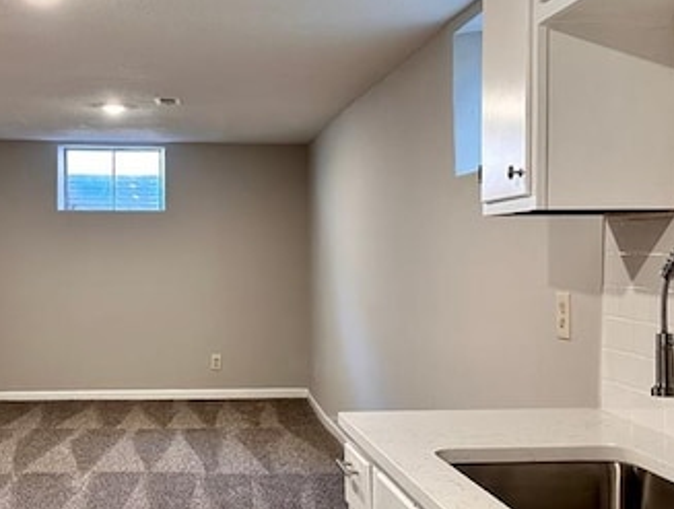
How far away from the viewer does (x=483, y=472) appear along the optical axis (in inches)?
68.7

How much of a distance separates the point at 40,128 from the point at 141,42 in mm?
2626

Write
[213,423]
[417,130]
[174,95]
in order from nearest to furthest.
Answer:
[417,130] → [174,95] → [213,423]

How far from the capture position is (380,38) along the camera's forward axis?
11.2 feet

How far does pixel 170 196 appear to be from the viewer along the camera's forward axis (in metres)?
6.60

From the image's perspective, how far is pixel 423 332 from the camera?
3.53 metres

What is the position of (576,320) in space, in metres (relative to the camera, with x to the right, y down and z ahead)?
(0.64, 0.18, 2.28)

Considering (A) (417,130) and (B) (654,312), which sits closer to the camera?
(B) (654,312)

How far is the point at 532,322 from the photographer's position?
2.52m

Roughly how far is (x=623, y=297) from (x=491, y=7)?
2.56ft

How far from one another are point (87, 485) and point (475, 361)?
2424mm

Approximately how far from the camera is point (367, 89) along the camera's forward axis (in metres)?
4.45

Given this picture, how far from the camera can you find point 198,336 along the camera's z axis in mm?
6650

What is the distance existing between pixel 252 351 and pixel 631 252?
16.3 feet

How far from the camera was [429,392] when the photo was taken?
3.42 meters

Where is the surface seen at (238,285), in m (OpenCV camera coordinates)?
(-0.85, 0.26, 6.70)

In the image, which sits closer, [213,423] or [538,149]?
[538,149]

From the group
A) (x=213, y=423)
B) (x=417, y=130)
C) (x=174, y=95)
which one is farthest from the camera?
(x=213, y=423)

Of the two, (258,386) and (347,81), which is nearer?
(347,81)

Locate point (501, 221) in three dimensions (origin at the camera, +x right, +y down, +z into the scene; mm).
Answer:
(536, -110, 2749)

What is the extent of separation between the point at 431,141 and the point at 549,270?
3.82ft

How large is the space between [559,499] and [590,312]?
0.62 meters

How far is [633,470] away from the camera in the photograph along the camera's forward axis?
173 cm
